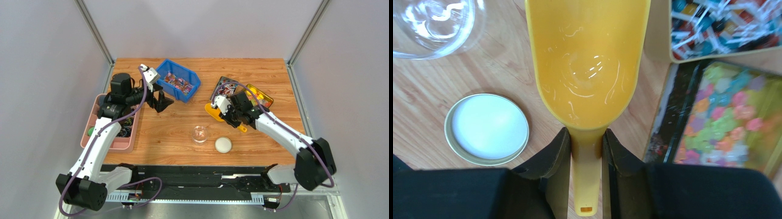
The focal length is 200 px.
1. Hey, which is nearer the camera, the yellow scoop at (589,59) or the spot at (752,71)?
the yellow scoop at (589,59)
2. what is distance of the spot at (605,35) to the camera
10 centimetres
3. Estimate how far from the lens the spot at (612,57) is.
11 centimetres
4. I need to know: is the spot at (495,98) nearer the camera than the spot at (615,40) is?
no
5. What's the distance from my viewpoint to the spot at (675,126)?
22 centimetres
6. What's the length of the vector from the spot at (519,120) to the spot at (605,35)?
16 centimetres
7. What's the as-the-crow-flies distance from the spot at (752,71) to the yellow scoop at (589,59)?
24 centimetres
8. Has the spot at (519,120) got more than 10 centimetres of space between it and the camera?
yes
